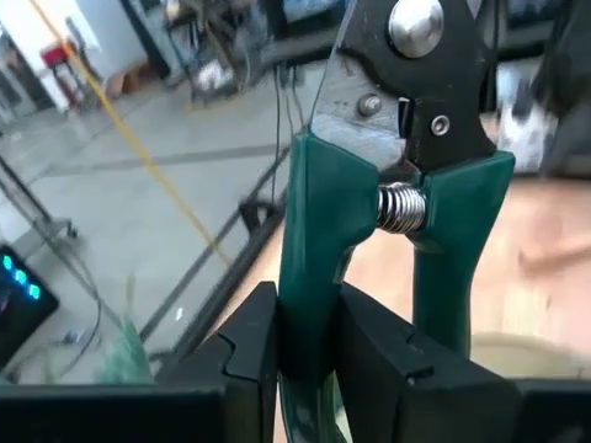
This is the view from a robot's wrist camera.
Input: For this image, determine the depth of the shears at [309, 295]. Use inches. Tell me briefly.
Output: 3.6 in, roughly.
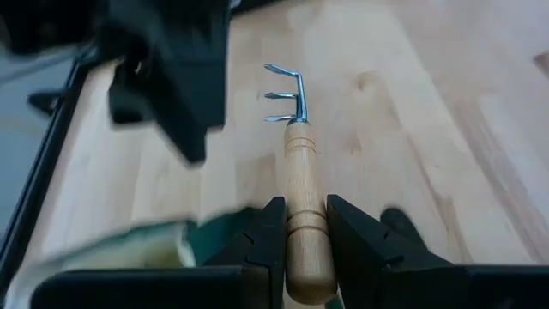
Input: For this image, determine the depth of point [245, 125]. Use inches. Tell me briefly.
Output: 13.7 in, roughly.
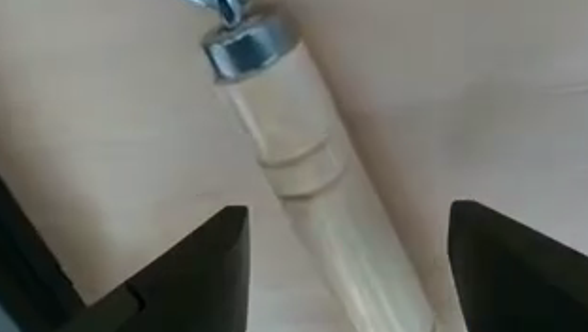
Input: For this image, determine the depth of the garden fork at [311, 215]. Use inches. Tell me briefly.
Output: 4.4 in, roughly.
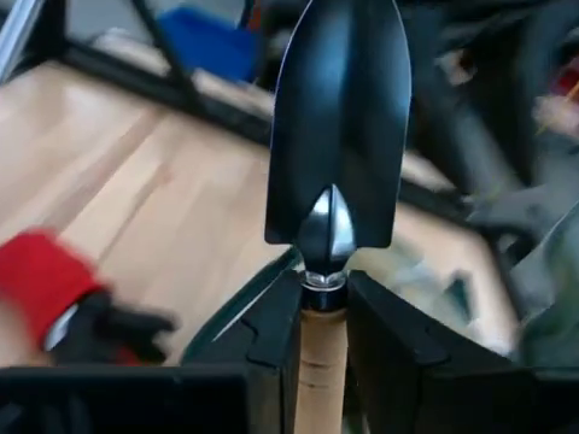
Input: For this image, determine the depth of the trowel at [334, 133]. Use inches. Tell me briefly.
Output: 3.7 in, roughly.
